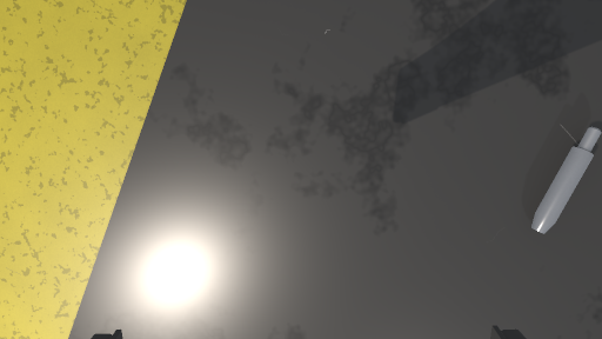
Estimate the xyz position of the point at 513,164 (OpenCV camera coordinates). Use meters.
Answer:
(0.097, -0.002, 0.201)

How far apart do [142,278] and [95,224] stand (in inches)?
1.39

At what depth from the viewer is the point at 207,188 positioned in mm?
214

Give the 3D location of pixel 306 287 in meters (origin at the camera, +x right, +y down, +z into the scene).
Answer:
(0.003, 0.058, 0.214)

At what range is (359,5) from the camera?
0.659 feet

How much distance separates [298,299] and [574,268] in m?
0.13

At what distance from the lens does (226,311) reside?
0.22 meters

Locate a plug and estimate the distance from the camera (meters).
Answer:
[566, 181], 0.191 meters

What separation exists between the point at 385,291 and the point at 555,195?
0.289 ft

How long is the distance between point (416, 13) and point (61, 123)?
6.86 inches

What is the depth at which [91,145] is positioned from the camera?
0.22 m

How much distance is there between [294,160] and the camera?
0.21 meters

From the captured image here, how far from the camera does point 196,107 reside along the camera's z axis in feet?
0.69

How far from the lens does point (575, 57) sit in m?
0.20

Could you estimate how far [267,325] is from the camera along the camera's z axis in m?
0.22
